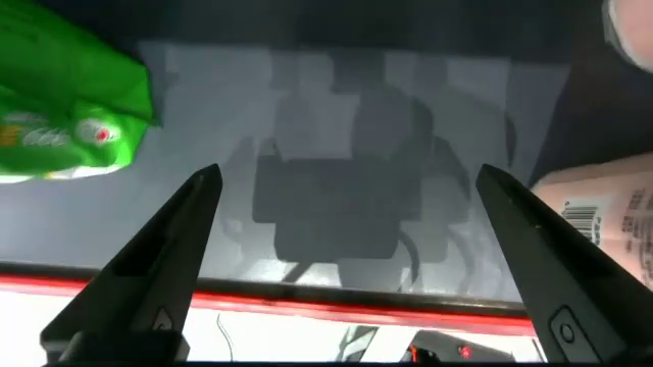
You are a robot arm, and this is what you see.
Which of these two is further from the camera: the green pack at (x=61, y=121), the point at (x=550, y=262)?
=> green pack at (x=61, y=121)
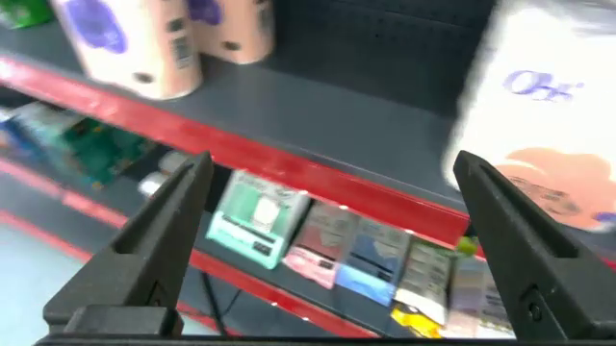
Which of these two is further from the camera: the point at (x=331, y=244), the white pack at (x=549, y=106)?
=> point at (x=331, y=244)
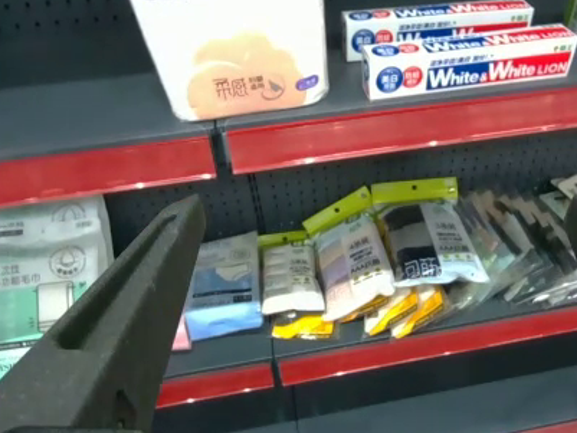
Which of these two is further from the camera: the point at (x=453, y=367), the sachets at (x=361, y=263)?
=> point at (x=453, y=367)
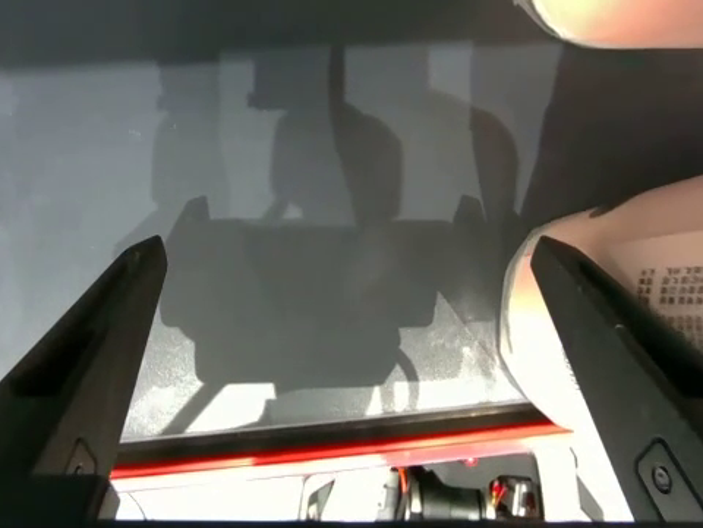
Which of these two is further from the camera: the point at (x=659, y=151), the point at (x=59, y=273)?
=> point at (x=659, y=151)
